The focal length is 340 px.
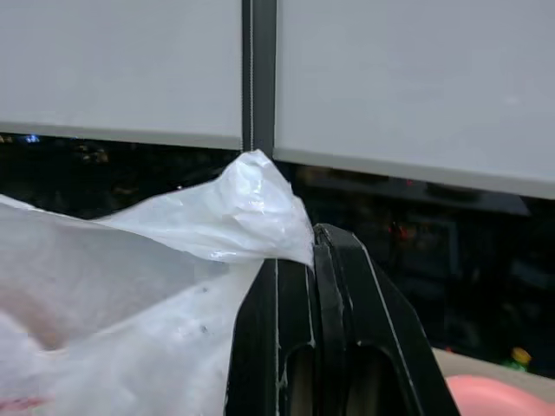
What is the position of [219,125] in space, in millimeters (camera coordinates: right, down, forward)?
(-121, -188, 778)

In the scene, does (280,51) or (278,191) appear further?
(280,51)

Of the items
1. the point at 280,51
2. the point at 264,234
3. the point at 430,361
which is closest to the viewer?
the point at 430,361

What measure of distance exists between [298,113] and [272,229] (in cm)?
69.2

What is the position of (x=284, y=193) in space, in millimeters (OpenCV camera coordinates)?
(3, -4, 88)

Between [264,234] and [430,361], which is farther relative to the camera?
[264,234]

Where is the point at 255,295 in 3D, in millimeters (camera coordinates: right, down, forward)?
(-4, 18, 69)

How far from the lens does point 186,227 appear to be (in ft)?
0.332

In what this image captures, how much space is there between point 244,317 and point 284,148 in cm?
72.9

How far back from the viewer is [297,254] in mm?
78

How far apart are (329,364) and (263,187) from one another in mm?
46

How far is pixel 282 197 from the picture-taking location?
0.288 ft

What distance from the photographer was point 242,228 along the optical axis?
8.7cm

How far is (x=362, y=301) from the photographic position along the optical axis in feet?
0.213

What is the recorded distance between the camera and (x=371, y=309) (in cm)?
6.4

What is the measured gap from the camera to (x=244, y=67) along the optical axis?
2.362 ft

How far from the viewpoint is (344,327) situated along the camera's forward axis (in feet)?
0.204

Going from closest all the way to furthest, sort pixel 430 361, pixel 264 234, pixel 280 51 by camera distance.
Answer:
1. pixel 430 361
2. pixel 264 234
3. pixel 280 51

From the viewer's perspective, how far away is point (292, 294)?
2.69 inches

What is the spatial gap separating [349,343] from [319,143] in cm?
71.0

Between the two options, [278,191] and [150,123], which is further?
[150,123]

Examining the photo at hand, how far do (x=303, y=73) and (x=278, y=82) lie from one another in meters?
0.057

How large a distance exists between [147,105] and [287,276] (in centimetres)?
84.6
